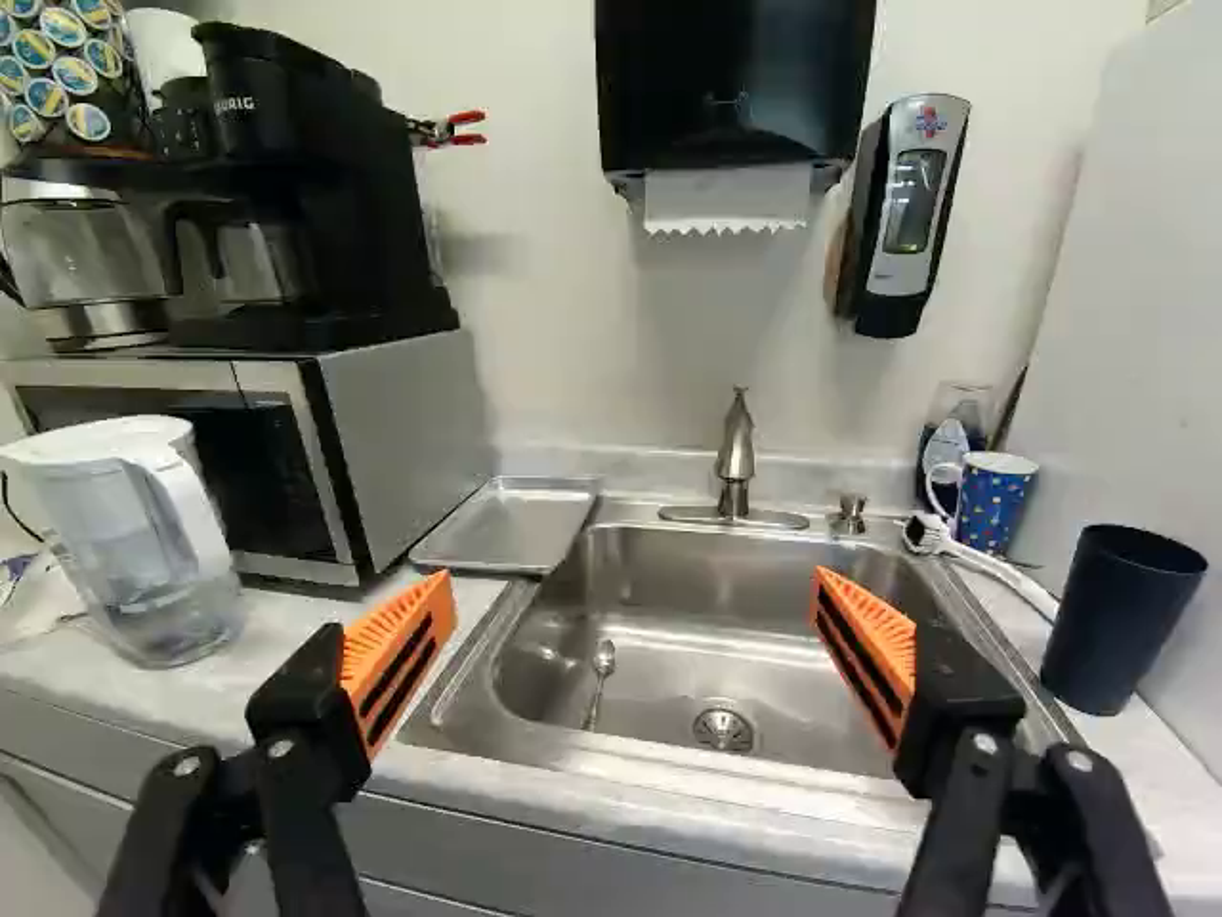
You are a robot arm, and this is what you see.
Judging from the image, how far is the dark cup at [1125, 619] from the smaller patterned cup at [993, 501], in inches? ~11.1 inches
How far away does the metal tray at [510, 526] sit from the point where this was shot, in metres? ~0.773 metres
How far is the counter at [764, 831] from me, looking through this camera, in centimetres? ~35.1 centimetres
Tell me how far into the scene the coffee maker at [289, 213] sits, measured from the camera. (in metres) ~0.587 metres
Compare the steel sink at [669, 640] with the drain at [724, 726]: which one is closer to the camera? the drain
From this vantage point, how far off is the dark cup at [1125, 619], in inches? ~15.2 inches
